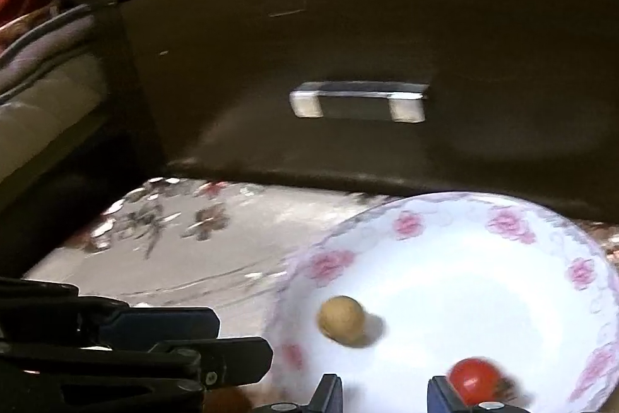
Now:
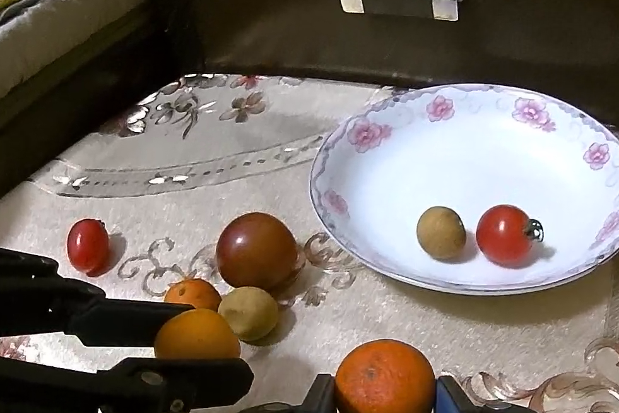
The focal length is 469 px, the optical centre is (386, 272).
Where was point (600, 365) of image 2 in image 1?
out of view
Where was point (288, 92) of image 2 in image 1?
[251, 203]
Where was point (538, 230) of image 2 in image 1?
[511, 388]
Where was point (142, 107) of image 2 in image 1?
[108, 217]
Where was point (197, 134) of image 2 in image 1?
[160, 254]
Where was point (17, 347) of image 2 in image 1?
out of view
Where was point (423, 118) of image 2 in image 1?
[389, 237]
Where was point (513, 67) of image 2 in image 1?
[487, 167]
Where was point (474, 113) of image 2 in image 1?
[445, 227]
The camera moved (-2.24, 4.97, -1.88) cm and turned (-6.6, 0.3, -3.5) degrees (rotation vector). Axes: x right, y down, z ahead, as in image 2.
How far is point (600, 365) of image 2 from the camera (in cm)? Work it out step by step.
In image 1: out of view, so can't triangulate
Estimated depth ≈ 19.4 cm
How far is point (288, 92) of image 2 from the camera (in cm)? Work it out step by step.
In image 1: (251, 203)
Lens distortion: too large to triangulate
Estimated depth ≈ 37.1 cm
